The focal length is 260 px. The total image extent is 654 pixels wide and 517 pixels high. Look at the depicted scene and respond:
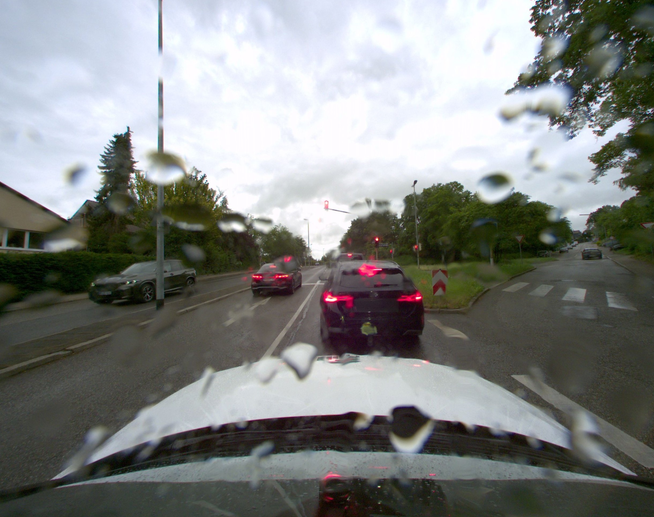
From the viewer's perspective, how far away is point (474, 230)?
17.9 metres

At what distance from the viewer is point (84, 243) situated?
95.7 ft

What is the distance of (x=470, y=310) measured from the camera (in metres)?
6.98

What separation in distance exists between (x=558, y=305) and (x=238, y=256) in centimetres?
3984

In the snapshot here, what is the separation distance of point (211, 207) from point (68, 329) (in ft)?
74.0

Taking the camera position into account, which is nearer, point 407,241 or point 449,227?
point 449,227

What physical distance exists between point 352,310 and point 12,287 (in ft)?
53.7

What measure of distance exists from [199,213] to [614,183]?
183ft

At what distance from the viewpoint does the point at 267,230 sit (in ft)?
236

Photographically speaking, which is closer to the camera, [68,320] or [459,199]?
[68,320]

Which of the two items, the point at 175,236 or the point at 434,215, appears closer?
the point at 175,236

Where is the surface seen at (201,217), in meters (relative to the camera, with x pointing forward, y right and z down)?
(27.08, -12.82, -4.22)

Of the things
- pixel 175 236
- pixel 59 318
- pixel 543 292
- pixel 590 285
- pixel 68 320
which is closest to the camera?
pixel 68 320

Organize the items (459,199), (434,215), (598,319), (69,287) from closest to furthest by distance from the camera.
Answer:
(598,319), (69,287), (459,199), (434,215)

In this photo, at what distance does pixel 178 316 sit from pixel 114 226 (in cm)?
2447

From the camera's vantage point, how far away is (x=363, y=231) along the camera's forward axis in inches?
2554

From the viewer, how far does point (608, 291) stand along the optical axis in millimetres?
8967

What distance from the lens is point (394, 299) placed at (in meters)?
4.35

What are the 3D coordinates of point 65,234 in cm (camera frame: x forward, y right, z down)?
(2175, -2116, -189)

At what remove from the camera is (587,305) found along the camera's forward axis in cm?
702

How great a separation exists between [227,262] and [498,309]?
33720mm

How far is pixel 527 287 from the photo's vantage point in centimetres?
1092

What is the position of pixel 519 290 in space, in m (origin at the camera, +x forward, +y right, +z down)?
(10.25, 7.80, 1.25)
